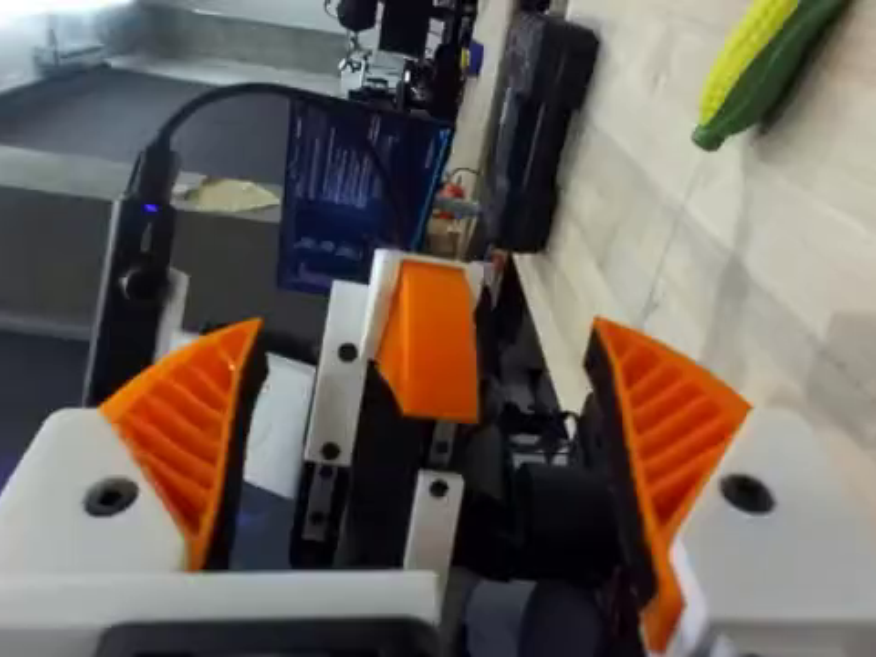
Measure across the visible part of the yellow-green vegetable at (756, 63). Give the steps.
Physical span ≈ 3.5 cm
Edges: (725, 43), (791, 86)
Span in pixels = √((791 − 725)² + (86 − 43)²) = 79 px
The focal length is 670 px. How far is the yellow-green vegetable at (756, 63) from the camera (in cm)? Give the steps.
Distance = focal length × physical span / span in pixels = 670 × 3.5 / 79 = 29.7 cm
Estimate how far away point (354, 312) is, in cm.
25.1
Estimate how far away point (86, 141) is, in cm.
294.6
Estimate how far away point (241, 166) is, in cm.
290.3
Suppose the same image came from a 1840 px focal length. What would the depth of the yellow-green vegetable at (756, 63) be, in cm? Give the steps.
Distance = focal length × physical span / span in pixels = 1840 × 3.5 / 79 = 81.5 cm
